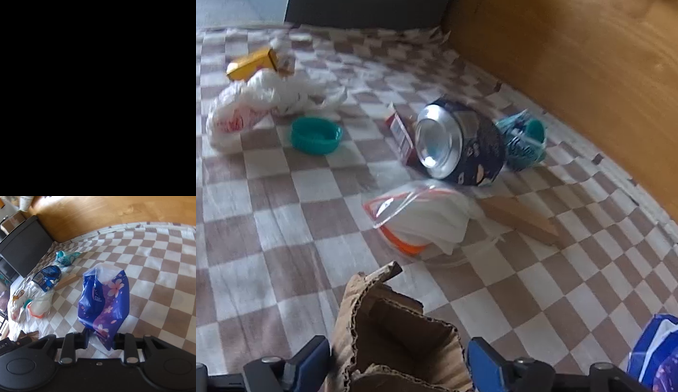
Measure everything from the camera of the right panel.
farthest of the checked cloth at column 246, row 218 and the crushed can at column 457, row 144 ... the crushed can
the zip bag at column 424, row 218 z distance from camera ... 244 millimetres
viewer distance to the teal lid at column 316, row 135 ... 337 millimetres
point column 434, row 46 depth estimate ... 759 millimetres
measured distance the crushed can at column 457, row 144 to point column 434, row 46 ... 542 millimetres
more distant of point column 437, row 50 / point column 329, row 171 ... point column 437, row 50
nearest pick (point column 610, row 32, point column 398, row 258) ... point column 398, row 258
